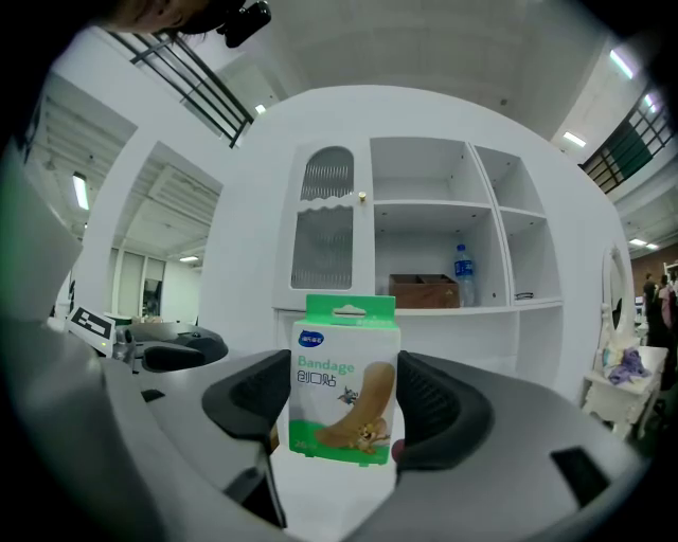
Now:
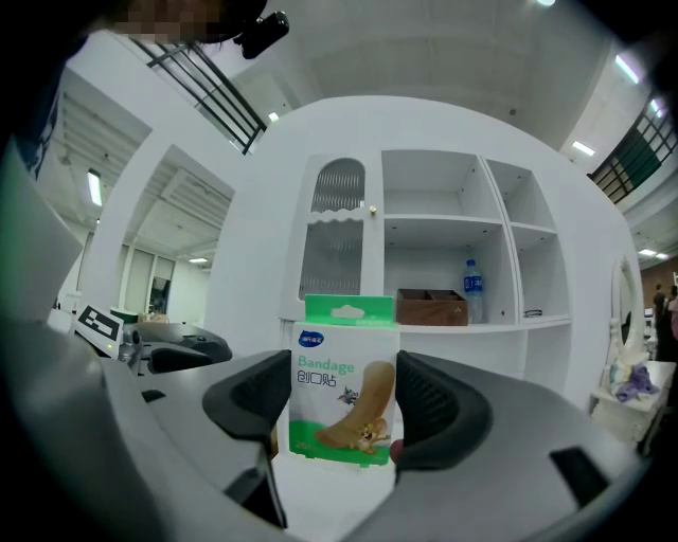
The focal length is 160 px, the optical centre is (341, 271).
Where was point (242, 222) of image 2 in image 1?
[231, 217]
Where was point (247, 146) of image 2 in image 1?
[234, 139]
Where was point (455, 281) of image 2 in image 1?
[445, 265]
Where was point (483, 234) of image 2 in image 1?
[472, 219]
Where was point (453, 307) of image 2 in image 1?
[445, 289]
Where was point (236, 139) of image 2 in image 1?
[223, 132]
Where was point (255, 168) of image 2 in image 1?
[243, 162]
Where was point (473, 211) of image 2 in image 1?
[462, 197]
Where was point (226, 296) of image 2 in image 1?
[219, 292]
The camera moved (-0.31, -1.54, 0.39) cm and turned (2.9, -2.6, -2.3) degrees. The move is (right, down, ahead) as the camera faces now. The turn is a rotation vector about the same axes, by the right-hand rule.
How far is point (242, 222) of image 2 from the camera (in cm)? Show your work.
Match in image 1: (231, 217)
Lens distortion: too large to triangulate
Depth ≈ 120.3 cm
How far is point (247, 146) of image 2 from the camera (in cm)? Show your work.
Match in image 1: (234, 139)
Lens distortion: too large to triangulate
Depth ≈ 159.7 cm
